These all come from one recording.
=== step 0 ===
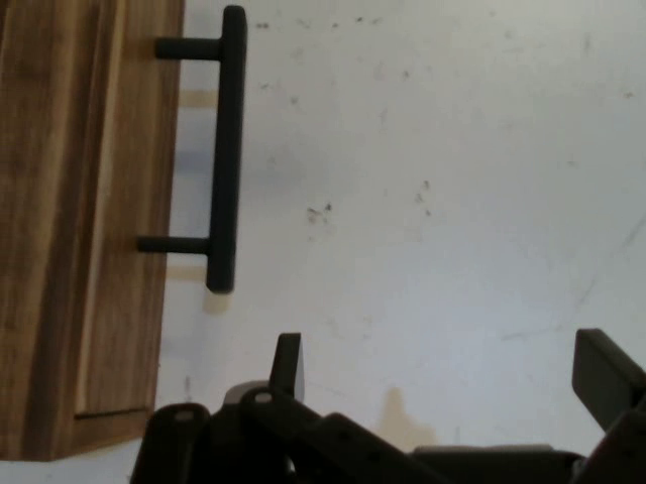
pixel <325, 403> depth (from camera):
396mm
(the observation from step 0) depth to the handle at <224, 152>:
359mm
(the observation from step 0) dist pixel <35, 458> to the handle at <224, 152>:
185mm
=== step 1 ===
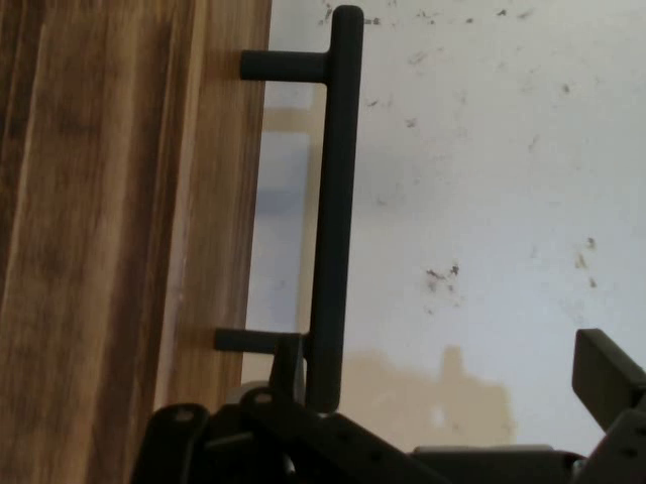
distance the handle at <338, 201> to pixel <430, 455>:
162mm
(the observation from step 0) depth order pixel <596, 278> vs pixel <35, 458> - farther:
Pixel <596, 278>
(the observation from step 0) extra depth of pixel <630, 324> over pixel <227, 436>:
275mm
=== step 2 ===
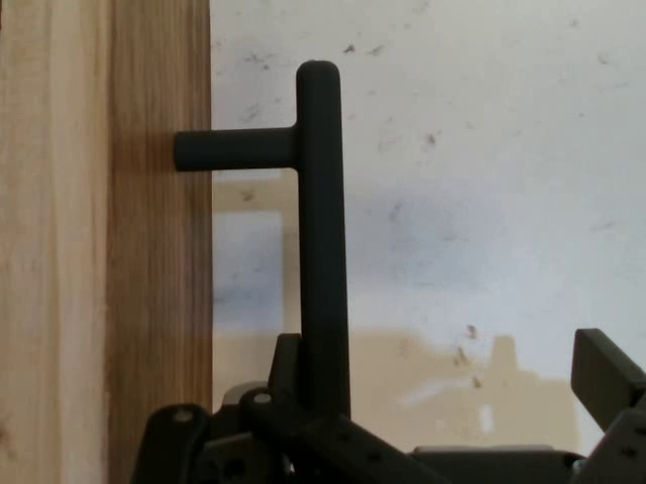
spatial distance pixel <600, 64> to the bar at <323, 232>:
166mm
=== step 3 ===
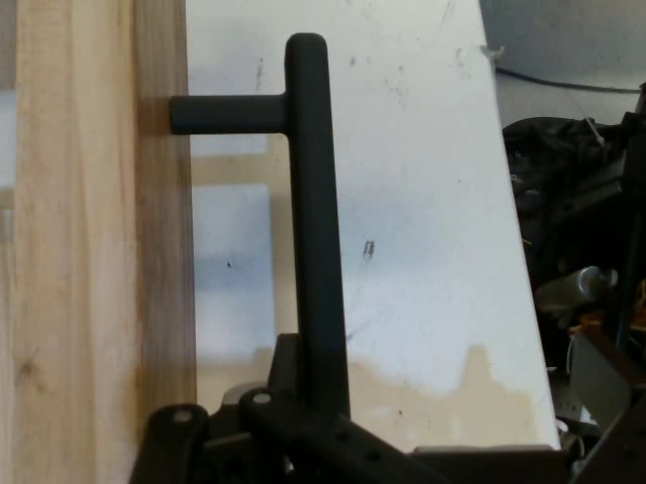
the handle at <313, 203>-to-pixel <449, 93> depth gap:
110mm
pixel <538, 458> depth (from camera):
109mm
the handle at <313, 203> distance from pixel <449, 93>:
139mm
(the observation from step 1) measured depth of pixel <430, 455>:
110mm
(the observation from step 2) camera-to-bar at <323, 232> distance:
178mm
